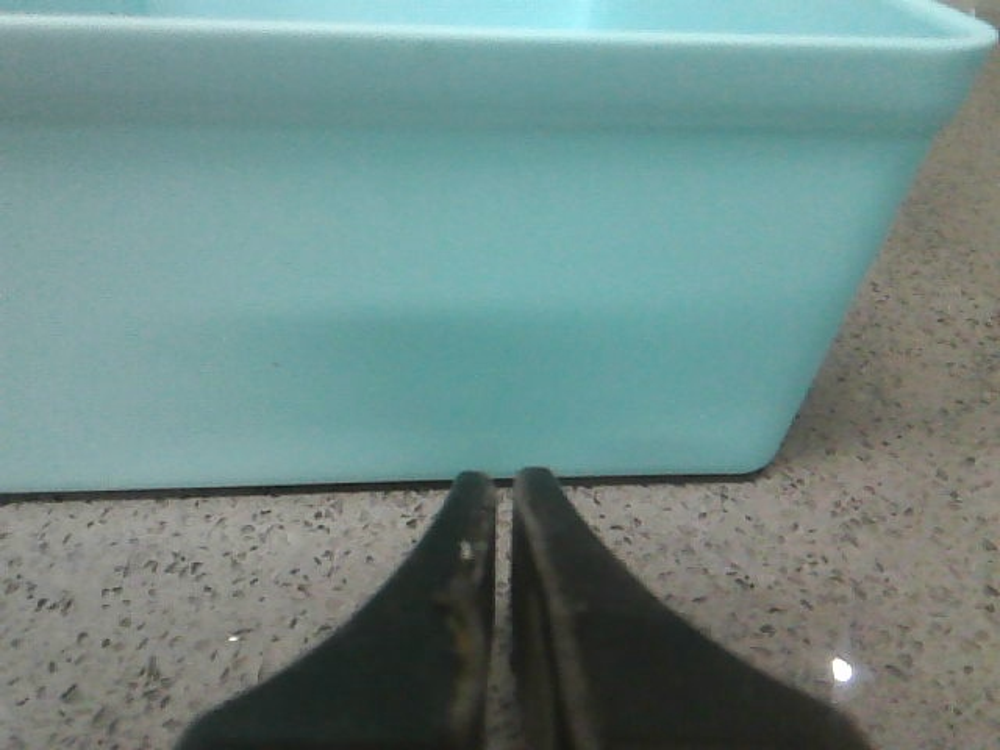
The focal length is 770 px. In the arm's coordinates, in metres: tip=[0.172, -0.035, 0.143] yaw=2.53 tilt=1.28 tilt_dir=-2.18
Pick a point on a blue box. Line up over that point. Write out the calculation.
Blue box: at (455, 235)
Going straight down, the gripper lands at: (492, 703)
Offset right in the picture ≈ -0.008 m
Offset up in the picture ≈ 0.046 m
Picture right, in the arm's axes = (cos(yaw), sin(yaw)) = (cos(2.53), sin(2.53)) = (-0.819, 0.574)
Picture up, in the arm's axes = (-sin(yaw), cos(yaw)) = (-0.574, -0.819)
Move = offset right × picture right + offset up × picture up = -0.008 × (-0.819, 0.574) + 0.046 × (-0.574, -0.819) = (-0.020, -0.042) m
New position = tip + move = (0.172, -0.035) + (-0.020, -0.042) = (0.152, -0.077) m
Length of the move = √((-0.020)² + (-0.042)²) = 0.047 m
Lined up already (within 0.02 m)? 0.047 ≥ 0.02, so no
